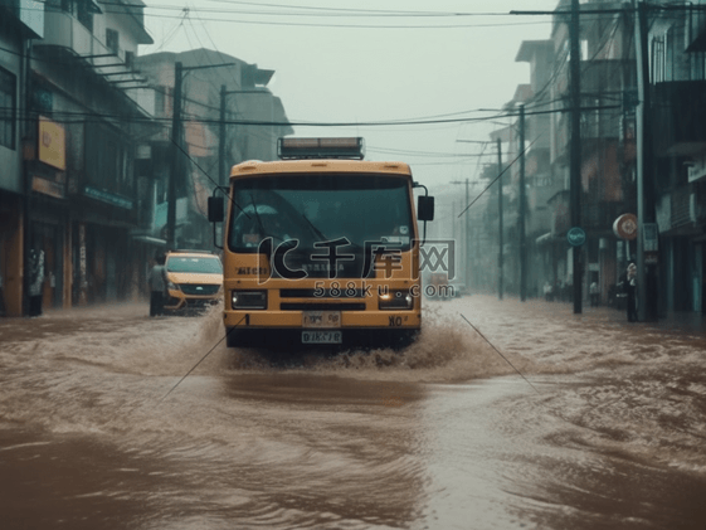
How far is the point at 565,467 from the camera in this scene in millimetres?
5968

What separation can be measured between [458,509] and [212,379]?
256 inches

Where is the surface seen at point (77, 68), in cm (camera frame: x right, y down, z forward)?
(-1028, -733, 3488)

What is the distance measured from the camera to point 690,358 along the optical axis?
14.2m

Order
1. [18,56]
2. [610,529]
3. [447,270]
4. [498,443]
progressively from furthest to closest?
[18,56], [447,270], [498,443], [610,529]

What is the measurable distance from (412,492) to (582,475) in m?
1.17

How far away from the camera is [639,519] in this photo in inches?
187

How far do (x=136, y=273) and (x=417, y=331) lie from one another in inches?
1564

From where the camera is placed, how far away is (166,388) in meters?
10.1

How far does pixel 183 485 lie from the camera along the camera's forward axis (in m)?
5.44

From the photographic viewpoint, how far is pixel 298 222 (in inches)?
458

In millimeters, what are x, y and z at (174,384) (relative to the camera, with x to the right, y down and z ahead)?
(-2000, 1338, 10462)

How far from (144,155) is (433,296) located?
2362cm

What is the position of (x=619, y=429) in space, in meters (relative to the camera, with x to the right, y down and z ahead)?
(2.12, 1.31, 7.44)

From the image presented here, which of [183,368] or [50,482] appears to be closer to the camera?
[50,482]

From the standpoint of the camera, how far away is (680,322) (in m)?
26.0

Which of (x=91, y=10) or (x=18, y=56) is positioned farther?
(x=91, y=10)

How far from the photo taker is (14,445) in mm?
6779

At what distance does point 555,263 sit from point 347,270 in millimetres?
53010

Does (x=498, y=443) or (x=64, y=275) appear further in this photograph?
(x=64, y=275)

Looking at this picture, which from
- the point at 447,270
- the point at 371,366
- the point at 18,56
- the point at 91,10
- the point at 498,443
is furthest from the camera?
the point at 91,10

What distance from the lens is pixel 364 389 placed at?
10.0 meters

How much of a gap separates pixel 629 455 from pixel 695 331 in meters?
16.1
